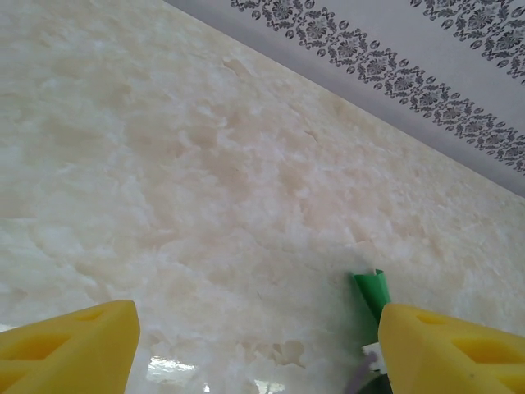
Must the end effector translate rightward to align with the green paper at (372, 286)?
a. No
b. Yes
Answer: b
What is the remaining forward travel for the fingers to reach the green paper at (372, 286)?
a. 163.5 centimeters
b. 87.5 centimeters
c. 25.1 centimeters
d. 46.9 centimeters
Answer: c
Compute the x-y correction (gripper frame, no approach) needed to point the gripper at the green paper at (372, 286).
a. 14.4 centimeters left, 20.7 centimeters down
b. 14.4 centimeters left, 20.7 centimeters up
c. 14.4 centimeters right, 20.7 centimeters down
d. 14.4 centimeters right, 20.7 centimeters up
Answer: c
